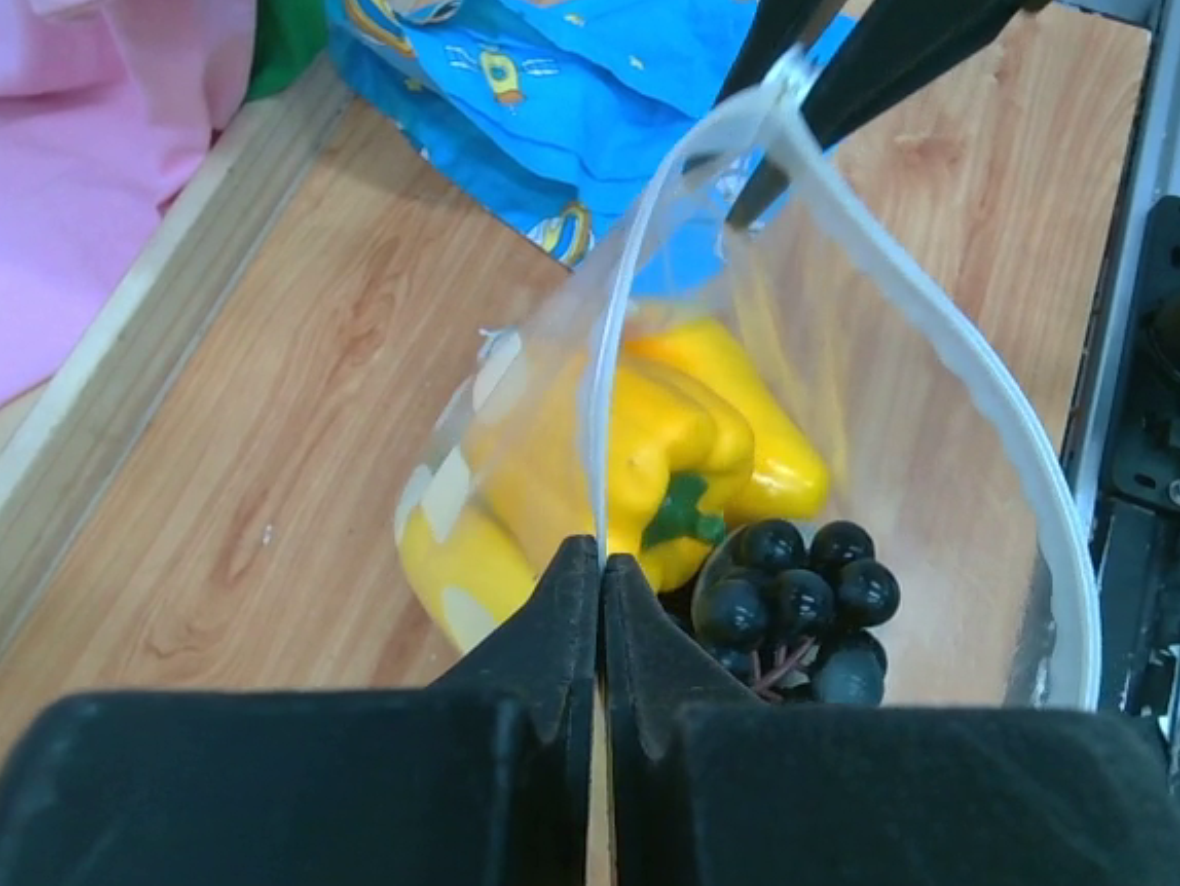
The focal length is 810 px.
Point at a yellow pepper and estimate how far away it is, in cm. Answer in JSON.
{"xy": [786, 486], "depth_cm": 25.8}
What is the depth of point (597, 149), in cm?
46.2
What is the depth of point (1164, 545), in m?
0.394
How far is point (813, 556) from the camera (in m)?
0.226
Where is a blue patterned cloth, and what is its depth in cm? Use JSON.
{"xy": [547, 107], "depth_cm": 44.2}
